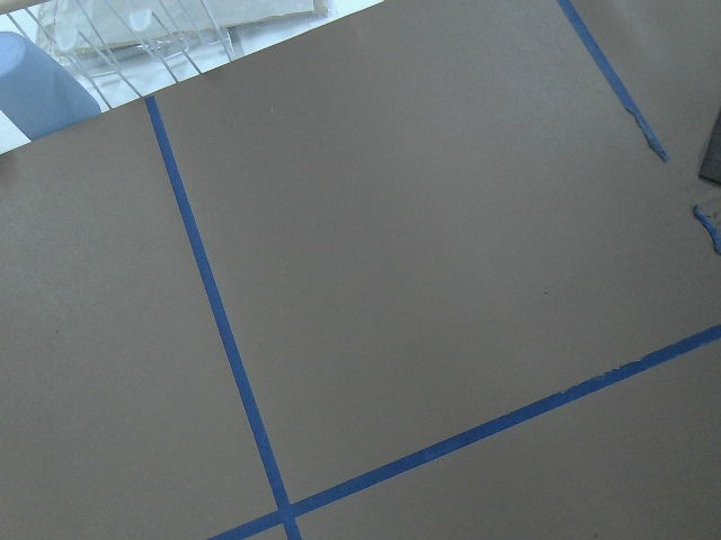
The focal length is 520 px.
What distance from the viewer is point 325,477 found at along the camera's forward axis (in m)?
0.410

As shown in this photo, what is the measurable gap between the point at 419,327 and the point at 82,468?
0.977 ft

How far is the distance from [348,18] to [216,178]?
7.99 inches

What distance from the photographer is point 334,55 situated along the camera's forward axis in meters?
0.501

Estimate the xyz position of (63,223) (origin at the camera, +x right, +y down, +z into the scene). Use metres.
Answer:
(-0.273, -0.046, 0.480)

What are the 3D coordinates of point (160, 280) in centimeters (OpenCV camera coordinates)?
(-17.6, 0.7, 46.0)

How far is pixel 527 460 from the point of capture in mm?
402

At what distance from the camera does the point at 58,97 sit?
49.9 cm

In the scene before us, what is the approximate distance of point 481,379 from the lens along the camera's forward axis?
419 mm

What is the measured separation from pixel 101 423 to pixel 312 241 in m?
0.231

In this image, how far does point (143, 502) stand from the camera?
0.415 m

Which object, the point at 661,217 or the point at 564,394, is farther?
the point at 661,217

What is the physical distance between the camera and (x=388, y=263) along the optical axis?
0.448 m

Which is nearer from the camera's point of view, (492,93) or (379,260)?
(379,260)

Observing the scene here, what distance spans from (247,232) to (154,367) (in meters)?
0.139

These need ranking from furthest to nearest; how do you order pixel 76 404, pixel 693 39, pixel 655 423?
pixel 693 39
pixel 76 404
pixel 655 423

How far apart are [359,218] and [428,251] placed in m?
0.067

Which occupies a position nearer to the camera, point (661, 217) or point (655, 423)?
point (655, 423)

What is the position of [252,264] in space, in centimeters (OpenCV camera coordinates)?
(-9.4, -0.7, 45.7)

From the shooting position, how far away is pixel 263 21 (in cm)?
61.5

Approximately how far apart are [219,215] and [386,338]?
7.33 inches

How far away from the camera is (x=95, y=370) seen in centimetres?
44.4

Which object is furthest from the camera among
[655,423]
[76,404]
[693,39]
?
[693,39]
